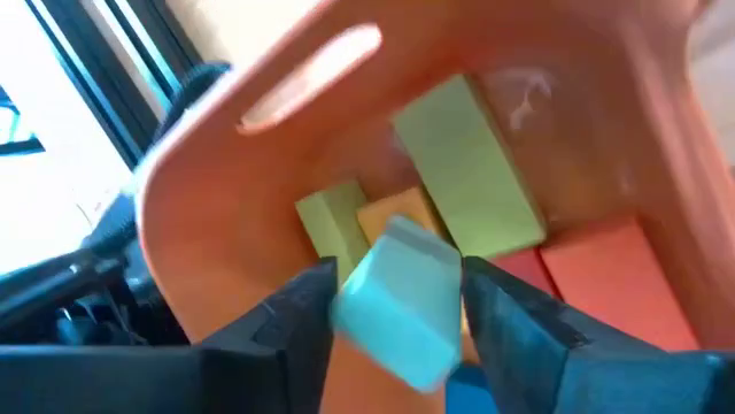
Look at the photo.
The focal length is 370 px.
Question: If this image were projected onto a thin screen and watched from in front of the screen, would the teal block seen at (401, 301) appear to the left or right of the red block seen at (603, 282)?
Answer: Left

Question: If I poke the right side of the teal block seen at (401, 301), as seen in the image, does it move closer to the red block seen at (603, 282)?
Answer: No

